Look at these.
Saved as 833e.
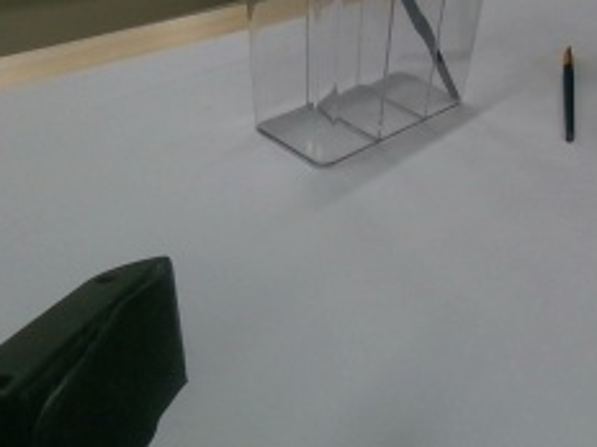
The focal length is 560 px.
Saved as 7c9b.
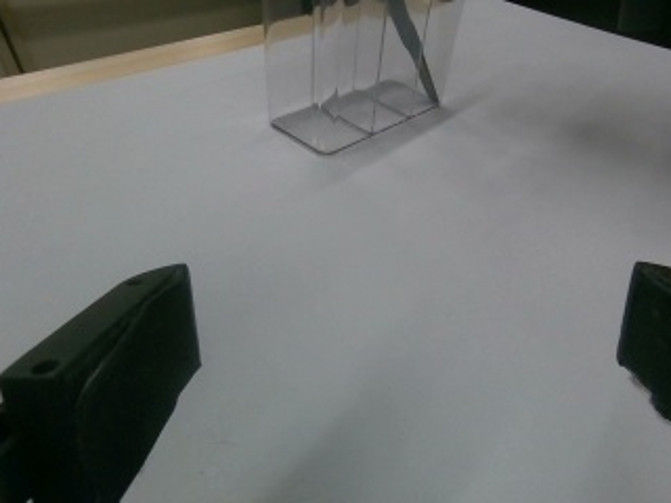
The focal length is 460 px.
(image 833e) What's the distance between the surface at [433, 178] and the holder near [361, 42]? About 7.7 cm, straight-line.
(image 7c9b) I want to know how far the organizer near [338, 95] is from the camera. The camera is 26.2 cm from the organizer near [338, 95].
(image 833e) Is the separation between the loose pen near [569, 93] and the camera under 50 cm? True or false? true
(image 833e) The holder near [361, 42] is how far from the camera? Roughly 26.2 cm.
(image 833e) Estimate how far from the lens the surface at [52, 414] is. 6.5 cm or so.
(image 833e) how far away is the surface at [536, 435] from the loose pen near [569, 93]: My estimate is 26.5 cm.
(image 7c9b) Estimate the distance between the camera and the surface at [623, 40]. About 50.3 cm from the camera.
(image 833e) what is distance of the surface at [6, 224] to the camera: 25.7 cm or so.
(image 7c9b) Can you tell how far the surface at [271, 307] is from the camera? Close to 19.7 cm.
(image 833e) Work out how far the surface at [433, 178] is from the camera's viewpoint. 28.5 cm.
